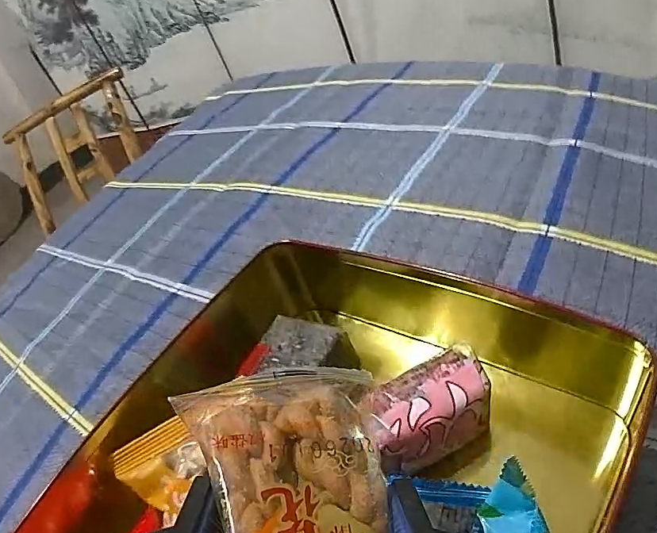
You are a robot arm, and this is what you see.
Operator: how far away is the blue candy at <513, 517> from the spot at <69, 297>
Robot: 36.2 centimeters
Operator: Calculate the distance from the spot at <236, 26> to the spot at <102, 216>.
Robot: 104.0 centimeters
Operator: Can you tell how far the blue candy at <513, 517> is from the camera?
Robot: 11.9 centimeters
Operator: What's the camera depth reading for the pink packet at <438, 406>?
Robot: 15.9 centimeters
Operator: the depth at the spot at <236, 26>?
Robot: 127.6 centimeters
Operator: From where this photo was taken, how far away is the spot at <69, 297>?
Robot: 36.0 centimeters
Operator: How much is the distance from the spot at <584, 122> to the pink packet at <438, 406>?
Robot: 30.0 centimeters
